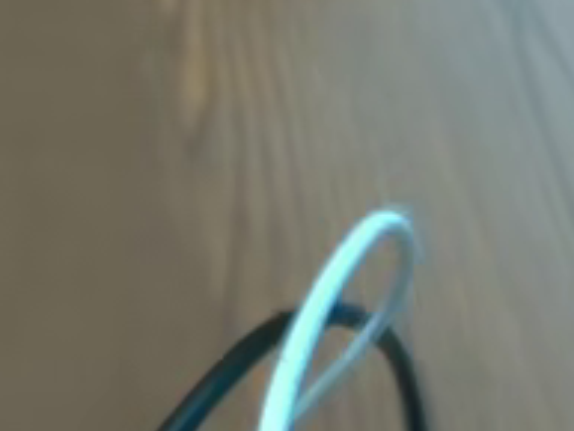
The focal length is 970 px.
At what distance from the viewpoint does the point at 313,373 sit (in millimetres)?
304

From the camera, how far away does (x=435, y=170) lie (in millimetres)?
423

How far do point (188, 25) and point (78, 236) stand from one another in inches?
5.22

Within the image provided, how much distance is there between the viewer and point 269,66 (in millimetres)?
399

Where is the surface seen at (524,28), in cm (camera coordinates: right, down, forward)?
(12.7, -10.1, 57.3)

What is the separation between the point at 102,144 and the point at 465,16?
0.916ft

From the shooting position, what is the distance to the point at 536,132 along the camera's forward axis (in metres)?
0.501

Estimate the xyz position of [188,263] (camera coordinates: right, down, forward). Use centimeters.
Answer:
(-3.1, 1.5, 30.3)

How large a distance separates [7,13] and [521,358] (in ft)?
0.736

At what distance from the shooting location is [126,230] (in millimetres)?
296

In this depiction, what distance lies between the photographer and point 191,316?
0.950 feet

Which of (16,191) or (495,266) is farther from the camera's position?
(495,266)

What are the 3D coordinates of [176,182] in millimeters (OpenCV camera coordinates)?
(-37, -11, 323)

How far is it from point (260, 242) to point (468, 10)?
0.264 metres

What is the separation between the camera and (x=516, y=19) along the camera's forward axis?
574mm

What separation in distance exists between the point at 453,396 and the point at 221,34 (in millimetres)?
167

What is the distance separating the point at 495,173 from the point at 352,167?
3.60 inches

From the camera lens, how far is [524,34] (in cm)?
56.7

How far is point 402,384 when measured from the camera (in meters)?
0.326
